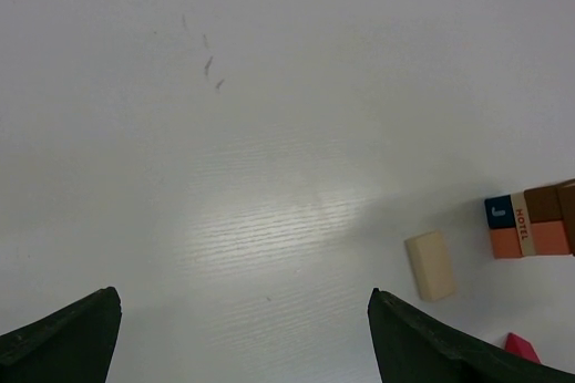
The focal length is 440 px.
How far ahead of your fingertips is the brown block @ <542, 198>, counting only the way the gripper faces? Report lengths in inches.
7.4 inches

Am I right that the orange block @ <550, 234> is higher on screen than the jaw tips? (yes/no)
yes

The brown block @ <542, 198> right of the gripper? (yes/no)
yes

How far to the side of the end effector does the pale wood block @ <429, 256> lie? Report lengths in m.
right: 0.159 metres

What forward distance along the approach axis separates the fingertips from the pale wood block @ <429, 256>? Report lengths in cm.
16.3 centimetres

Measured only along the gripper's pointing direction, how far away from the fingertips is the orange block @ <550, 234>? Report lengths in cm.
16.6 centimetres

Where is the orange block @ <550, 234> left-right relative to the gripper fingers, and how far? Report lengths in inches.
right: 10.2 inches

